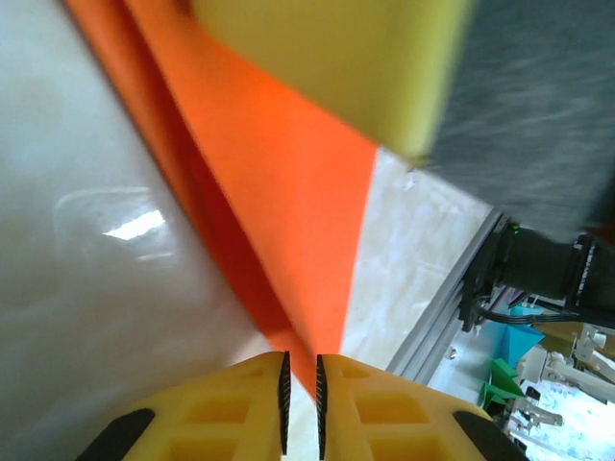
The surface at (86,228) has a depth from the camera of 6 cm.
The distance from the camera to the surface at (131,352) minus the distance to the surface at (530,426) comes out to -311 cm.
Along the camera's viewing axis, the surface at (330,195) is 11 cm out.
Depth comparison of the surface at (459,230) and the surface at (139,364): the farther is the surface at (459,230).
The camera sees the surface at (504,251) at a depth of 36 cm.
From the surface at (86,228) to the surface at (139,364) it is 3 cm.
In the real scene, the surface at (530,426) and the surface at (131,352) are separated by 403 cm, point to point.
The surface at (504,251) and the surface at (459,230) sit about 13 cm from each other.
